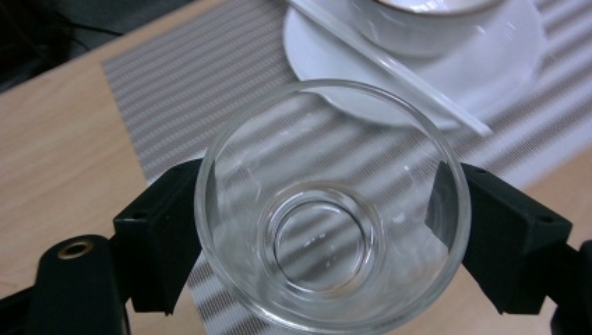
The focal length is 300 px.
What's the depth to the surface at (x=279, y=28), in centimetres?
28.5 centimetres or so.
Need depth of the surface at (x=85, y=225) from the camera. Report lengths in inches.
8.9 inches from the camera.
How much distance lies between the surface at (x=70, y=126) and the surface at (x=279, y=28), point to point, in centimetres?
That's roughly 20.8 centimetres.
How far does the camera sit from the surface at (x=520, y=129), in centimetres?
Depth: 21.7 centimetres.
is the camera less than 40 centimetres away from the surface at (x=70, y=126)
Yes
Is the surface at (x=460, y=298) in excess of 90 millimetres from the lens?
Yes
